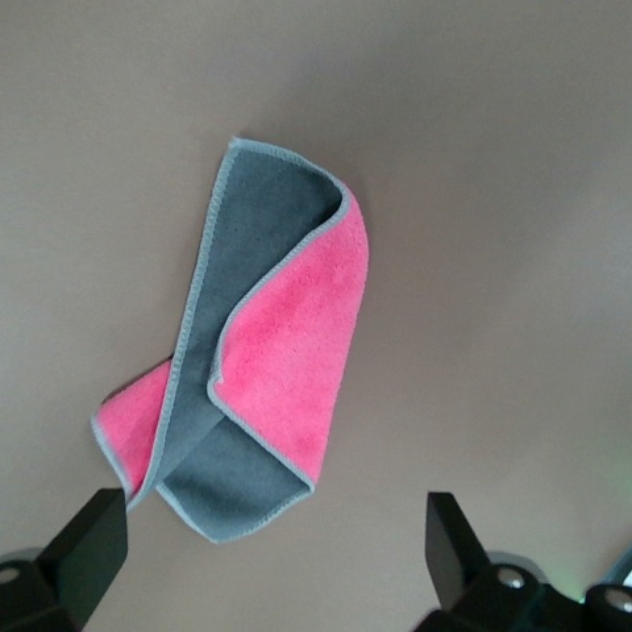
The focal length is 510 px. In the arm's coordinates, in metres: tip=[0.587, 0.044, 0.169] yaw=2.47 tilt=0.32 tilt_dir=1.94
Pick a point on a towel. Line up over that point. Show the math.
Towel: pixel (223, 428)
Where the gripper would land: (223, 354)
Gap right in the picture ≈ -0.001 m
Gap up in the picture ≈ -0.062 m
Picture right, in the arm's axes = (cos(yaw), sin(yaw)) = (cos(2.47), sin(2.47)) = (-0.783, 0.622)
Picture up, in the arm's axes = (-sin(yaw), cos(yaw)) = (-0.622, -0.783)
Move = gap right × picture right + gap up × picture up = -0.001 × (-0.783, 0.622) + (-0.062) × (-0.622, -0.783) = (0.039, 0.048) m
Target = tip + move = (0.587, 0.044) + (0.039, 0.048) = (0.626, 0.092) m
Length of the move = √(0.039² + 0.048²) = 0.062 m
Lined up already (within 0.02 m)? 0.062 ≥ 0.02, so no
